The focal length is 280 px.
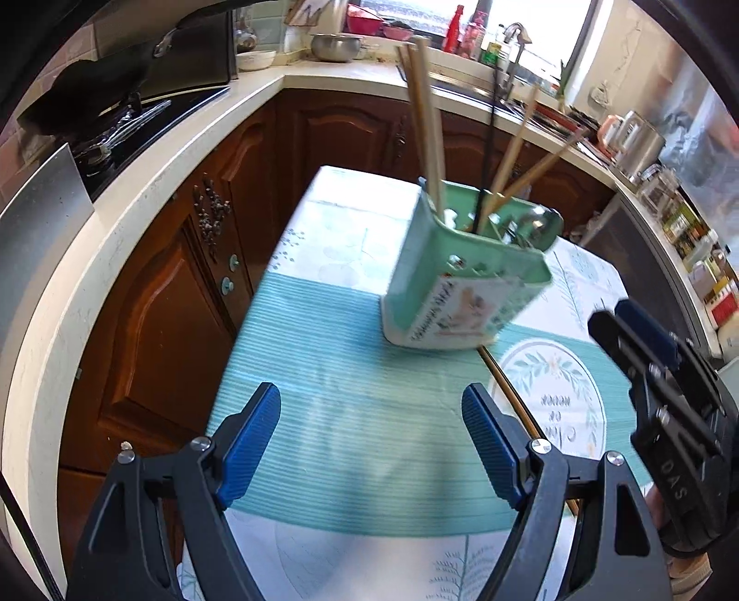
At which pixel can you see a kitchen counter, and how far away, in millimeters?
(153, 180), 208 millimeters

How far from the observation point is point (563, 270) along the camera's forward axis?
0.396 m

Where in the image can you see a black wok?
[88, 93]

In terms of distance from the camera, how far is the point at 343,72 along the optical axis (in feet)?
1.817

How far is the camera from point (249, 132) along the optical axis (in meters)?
0.460

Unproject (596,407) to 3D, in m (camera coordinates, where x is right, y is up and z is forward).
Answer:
(0.297, -0.122, 0.265)

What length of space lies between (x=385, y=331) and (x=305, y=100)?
0.656 metres

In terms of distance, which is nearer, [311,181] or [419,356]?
[419,356]

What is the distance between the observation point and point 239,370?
22.7cm

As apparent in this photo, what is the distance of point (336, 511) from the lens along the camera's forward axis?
180 millimetres

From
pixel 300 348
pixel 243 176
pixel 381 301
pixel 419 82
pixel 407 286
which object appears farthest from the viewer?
pixel 243 176

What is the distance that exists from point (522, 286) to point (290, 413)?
0.685ft

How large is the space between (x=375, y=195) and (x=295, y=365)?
0.276 metres

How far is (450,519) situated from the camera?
0.186m

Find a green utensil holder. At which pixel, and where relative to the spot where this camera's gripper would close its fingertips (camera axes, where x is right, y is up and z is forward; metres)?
[462,287], offset (0.064, 0.052, 0.053)

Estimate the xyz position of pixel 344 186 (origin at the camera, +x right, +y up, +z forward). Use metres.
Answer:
(-0.034, 0.189, 0.394)

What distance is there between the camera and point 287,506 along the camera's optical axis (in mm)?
175

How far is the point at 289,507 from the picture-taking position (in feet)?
0.575

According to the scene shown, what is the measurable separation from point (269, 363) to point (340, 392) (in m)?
0.067

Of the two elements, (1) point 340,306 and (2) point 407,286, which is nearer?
(2) point 407,286
